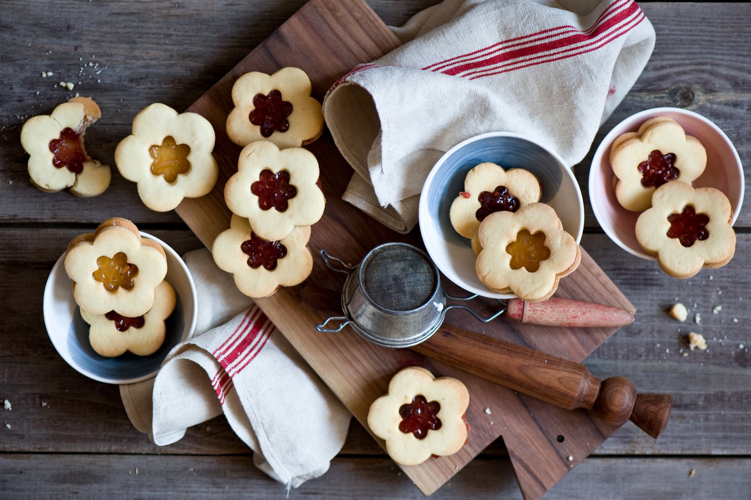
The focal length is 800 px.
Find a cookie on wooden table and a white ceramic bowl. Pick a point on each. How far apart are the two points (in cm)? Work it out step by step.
Cookie on wooden table: pixel (65, 150), depth ≈ 53.9 cm
White ceramic bowl: pixel (453, 183), depth ≈ 52.2 cm
Gap across the image ≈ 26.2 cm
Depth gap = 53.9 − 52.2 = 1.7 cm
Straight-line distance = √(gap across the image² + depth gap²) = √(26.2² + 1.7²) = 26.3 cm
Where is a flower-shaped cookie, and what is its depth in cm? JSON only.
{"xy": [168, 156], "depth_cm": 52.3}
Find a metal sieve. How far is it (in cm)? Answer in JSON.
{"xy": [392, 296], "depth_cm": 48.7}
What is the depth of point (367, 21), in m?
0.537
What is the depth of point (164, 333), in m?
0.531
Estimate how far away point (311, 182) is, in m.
0.503
